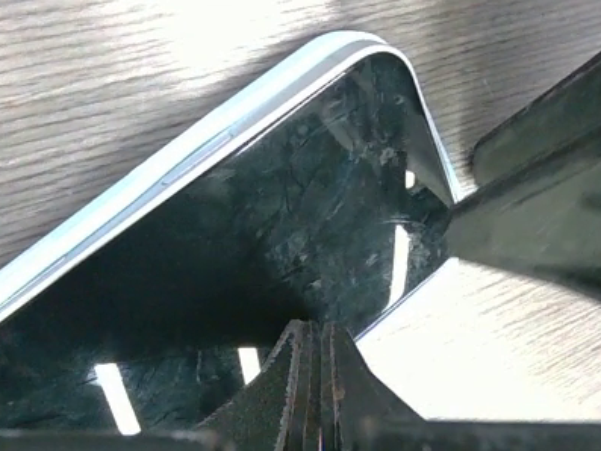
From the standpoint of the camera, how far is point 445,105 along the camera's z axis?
16.3 cm

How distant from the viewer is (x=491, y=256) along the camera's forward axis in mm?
137

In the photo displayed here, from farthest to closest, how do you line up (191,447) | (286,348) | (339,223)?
(339,223)
(286,348)
(191,447)

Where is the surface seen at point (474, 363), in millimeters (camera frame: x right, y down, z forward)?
(62, 49, 205)

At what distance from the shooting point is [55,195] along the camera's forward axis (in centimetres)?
12.7

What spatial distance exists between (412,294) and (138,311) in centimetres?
7.6

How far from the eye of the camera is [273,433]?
79 millimetres

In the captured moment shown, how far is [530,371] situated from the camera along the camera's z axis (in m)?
0.22

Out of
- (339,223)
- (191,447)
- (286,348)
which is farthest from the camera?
(339,223)

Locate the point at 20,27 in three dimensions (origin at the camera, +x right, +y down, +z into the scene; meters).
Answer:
(-0.052, -0.037, 0.115)

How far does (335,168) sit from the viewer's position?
5.44 inches

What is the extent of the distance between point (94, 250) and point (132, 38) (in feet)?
0.14

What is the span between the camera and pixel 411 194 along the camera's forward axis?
15.0 centimetres

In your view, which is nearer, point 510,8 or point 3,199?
point 3,199

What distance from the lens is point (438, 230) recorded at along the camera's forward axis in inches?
6.25

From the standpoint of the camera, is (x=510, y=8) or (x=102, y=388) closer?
(x=102, y=388)

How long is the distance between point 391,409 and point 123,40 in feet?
0.29

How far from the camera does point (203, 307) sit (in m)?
0.14

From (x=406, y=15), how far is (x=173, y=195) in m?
0.07

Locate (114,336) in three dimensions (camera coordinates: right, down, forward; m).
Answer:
(-0.041, 0.025, 0.131)

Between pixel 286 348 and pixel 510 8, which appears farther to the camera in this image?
pixel 510 8

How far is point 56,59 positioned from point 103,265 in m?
0.04

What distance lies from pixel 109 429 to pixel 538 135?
0.434 ft
